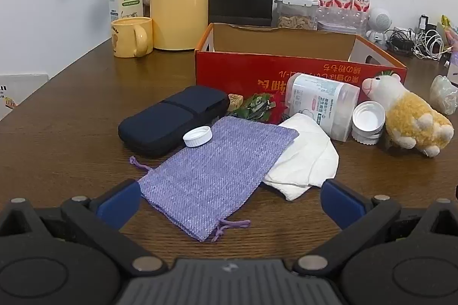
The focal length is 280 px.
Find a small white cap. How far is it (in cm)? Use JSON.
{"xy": [198, 136], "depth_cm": 28.0}
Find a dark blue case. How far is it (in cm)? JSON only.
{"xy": [172, 120], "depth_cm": 29.8}
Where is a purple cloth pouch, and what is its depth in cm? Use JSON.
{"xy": [218, 169], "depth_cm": 25.1}
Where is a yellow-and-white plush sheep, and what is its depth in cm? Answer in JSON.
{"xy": [407, 112], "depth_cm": 26.7}
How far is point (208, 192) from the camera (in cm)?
23.0
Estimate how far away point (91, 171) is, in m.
0.257
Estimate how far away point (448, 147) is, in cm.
30.7
